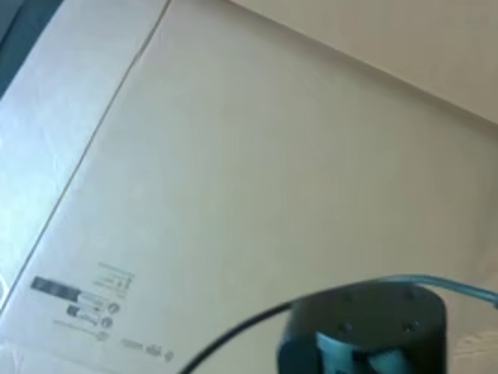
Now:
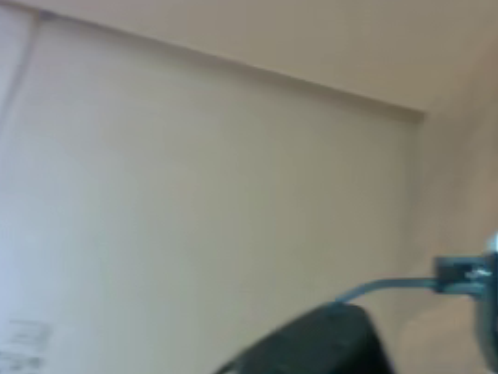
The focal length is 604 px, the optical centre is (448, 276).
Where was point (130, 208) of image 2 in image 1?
[226, 177]
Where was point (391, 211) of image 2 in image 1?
[469, 225]
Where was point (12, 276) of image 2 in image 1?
[108, 222]
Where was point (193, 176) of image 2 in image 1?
[289, 158]
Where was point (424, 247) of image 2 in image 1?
[495, 265]
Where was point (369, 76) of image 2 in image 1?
[475, 91]
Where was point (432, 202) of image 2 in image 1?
out of view
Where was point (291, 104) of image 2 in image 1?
[393, 104]
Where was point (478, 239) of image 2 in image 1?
out of view
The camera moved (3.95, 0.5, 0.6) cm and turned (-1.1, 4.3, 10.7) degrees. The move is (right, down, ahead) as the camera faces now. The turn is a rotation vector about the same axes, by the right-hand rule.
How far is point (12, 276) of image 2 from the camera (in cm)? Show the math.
Same point in image 1: (108, 222)
Lens distortion: too large to triangulate
Depth by eye ≈ 84.3 cm
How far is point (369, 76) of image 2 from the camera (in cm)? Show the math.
Same point in image 1: (475, 91)
Lens distortion: small
With the camera's turn undone = (475, 91) rotated by (1.1, -4.3, -10.7) degrees = (394, 80)
Parallax in x = 394 - 369 = 25 px
Pixels from centre = 394 - 448 = -54 px
Depth = (focal length · move right - pixels from centre · move ahead) / parallax = (604 · 3.95 - (-54) · 0.6) / 25 = (2385.8 - (-32.4)) / 25 = 2418.2 / 25 = 96.7 cm
